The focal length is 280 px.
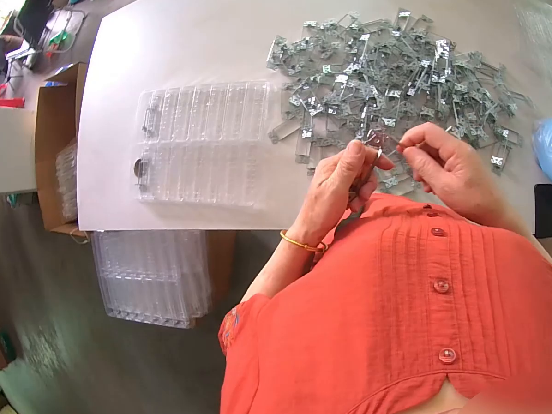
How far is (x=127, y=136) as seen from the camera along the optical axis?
0.802 metres

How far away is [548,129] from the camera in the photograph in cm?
48.0

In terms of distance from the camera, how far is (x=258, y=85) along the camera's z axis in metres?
0.701

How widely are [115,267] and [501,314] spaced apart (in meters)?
1.120

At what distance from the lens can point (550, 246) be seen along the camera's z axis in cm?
77.6

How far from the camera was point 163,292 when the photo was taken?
0.876 meters

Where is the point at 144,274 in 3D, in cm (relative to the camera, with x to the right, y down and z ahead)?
(-46.6, 21.9, 89.5)

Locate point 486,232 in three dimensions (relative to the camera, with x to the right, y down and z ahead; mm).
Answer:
(195, 19, 211)

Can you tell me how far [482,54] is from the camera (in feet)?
1.839

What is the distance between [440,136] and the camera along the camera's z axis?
266 mm

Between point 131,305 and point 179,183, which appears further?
point 131,305

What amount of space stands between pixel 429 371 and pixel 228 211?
2.182 feet

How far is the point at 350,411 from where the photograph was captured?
15.0cm

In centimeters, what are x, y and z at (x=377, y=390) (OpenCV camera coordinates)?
(6.4, 12.3, 15.1)

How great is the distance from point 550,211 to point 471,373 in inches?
32.03

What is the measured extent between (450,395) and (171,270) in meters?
0.865

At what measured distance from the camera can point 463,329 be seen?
0.156 meters

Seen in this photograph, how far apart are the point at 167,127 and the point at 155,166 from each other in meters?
0.119

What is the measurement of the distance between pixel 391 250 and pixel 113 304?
3.585ft
